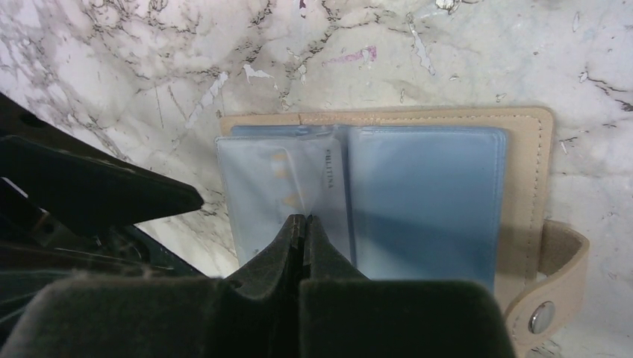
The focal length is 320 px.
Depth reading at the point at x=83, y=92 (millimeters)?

291 mm.

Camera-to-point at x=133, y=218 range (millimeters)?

166 mm.

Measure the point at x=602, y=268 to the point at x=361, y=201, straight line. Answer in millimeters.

89 mm.

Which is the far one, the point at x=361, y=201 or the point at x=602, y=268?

The point at x=361, y=201.

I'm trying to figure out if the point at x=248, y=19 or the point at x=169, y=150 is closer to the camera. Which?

The point at x=248, y=19.

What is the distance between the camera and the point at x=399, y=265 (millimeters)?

150 mm.

